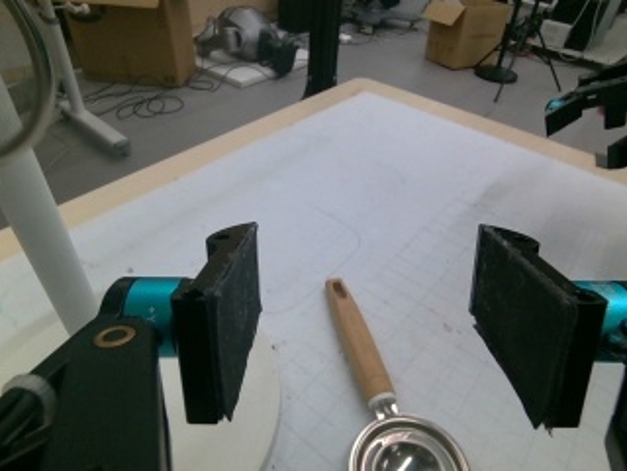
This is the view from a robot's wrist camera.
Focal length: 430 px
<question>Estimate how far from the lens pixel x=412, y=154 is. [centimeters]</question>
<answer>58.1 centimeters.</answer>
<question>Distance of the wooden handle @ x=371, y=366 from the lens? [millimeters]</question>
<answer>301 millimeters.</answer>
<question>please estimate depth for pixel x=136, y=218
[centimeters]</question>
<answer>44.3 centimeters.</answer>
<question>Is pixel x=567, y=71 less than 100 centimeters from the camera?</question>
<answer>Nope.</answer>
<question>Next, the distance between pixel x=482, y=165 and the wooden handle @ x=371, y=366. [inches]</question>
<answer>14.9 inches.</answer>
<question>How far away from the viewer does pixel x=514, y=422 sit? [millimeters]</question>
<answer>295 millimeters.</answer>
